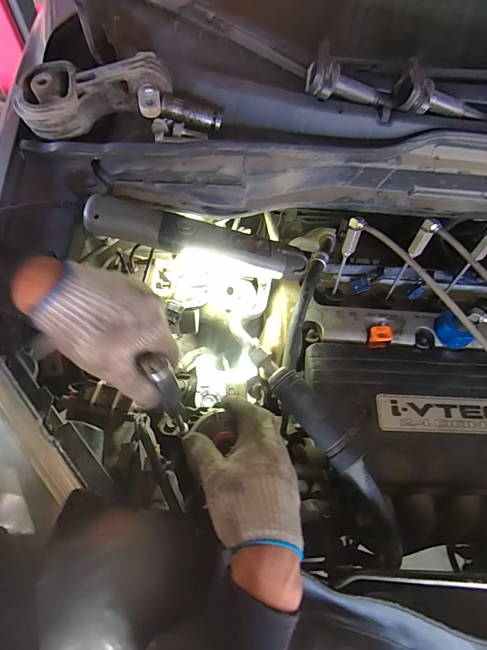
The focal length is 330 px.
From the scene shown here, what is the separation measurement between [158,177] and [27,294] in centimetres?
27.1

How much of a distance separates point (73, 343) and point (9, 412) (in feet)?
0.457

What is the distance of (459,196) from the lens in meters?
0.515

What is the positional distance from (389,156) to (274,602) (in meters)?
0.508

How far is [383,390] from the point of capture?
0.498 m

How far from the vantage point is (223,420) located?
38.8cm

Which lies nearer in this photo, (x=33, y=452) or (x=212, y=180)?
(x=33, y=452)

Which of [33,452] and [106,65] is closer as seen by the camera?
[33,452]

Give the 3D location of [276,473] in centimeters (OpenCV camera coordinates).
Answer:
(3.1, 13.9, 31.3)

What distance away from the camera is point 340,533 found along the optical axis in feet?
1.656

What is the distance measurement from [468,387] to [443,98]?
1.350 ft

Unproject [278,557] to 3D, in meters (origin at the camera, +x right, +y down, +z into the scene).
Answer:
(0.029, 0.187, 0.270)

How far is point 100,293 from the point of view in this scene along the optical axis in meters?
0.291

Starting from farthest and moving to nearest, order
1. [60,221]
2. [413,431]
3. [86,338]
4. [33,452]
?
1. [413,431]
2. [60,221]
3. [33,452]
4. [86,338]

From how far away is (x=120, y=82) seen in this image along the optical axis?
44.1cm

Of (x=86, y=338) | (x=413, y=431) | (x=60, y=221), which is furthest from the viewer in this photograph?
(x=413, y=431)

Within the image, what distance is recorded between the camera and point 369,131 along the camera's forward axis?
46.3 cm

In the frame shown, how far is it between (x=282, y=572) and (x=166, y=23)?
71.9 cm

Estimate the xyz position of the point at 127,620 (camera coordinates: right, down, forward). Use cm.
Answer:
(-10.1, 25.6, 29.1)

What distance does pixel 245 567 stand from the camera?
26.1 centimetres

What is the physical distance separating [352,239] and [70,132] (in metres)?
0.421

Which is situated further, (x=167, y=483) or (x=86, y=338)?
(x=167, y=483)

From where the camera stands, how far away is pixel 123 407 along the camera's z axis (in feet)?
1.264
